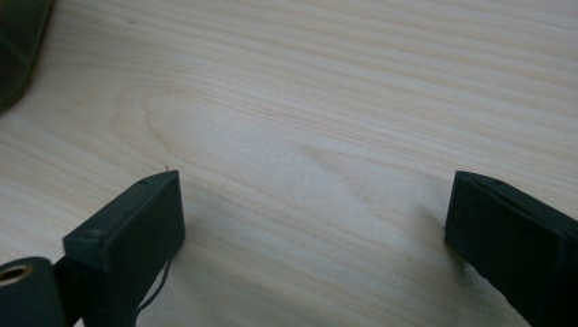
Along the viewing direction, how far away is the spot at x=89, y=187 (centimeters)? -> About 10.9 cm.
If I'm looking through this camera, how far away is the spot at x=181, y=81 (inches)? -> About 5.2 in from the camera.
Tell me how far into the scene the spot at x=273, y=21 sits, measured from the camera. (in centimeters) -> Around 15.2 cm.
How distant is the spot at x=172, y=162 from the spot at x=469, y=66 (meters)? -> Approximately 0.138 m.
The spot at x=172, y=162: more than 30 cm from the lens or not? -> no
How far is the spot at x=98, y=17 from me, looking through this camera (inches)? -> The camera is 6.1 in from the spot at x=98, y=17.
